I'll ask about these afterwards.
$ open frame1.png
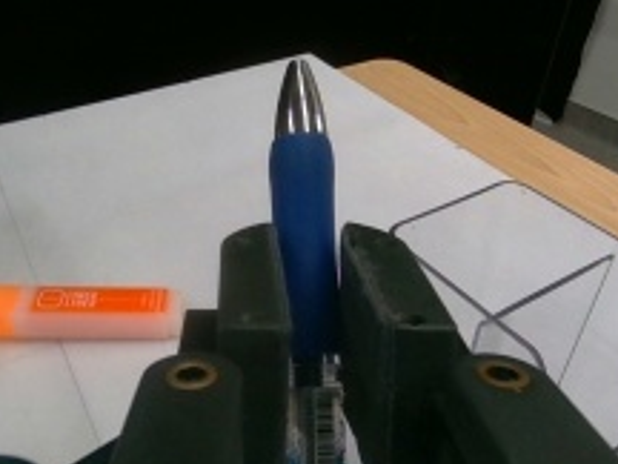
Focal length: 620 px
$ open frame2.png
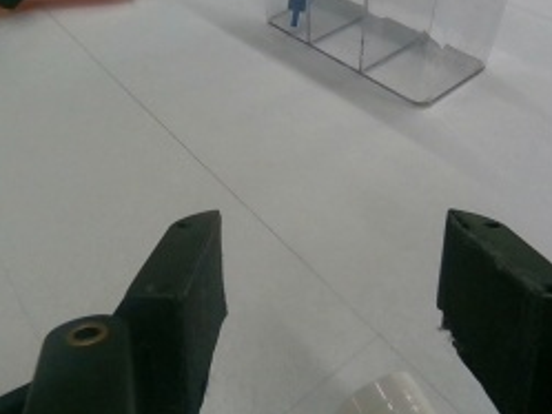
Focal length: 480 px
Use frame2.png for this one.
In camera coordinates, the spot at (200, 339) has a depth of 8.1 centimeters.
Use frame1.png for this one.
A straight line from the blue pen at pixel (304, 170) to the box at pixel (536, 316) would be 13.0 centimeters long.
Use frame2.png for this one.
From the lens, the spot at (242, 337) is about 16.5 centimeters away.
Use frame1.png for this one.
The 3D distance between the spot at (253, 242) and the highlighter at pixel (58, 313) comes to 22.1 centimeters.
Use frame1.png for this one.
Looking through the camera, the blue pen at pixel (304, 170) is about 9.3 centimeters away.
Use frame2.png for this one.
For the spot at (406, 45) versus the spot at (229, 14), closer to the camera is the spot at (406, 45).
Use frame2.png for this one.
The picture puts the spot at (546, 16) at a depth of 29.6 centimeters.
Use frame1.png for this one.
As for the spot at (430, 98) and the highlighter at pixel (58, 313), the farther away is the spot at (430, 98).
